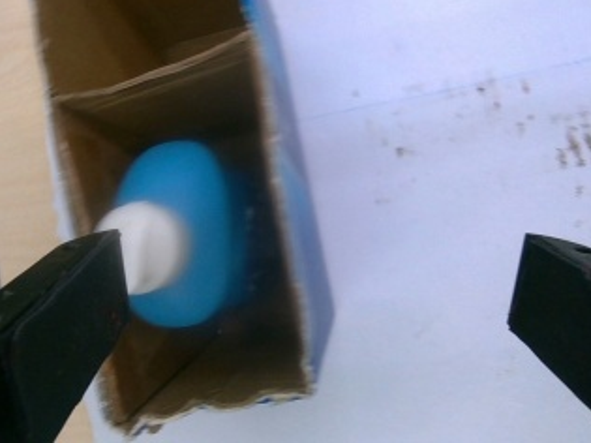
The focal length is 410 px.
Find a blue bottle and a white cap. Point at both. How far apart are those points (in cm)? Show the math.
Blue bottle: at (201, 237), depth ≈ 16.8 cm
White cap: at (151, 244), depth ≈ 14.5 cm
Difference in the image plane ≈ 1.4 cm
Depth difference = 16.8 - 14.5 = 2.3 cm
Total distance = √(difference in the image plane² + depth difference²) = √(1.4² + 2.3²) = 2.7 cm
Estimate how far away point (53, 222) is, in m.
0.381
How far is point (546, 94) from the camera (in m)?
0.302
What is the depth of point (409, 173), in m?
0.316
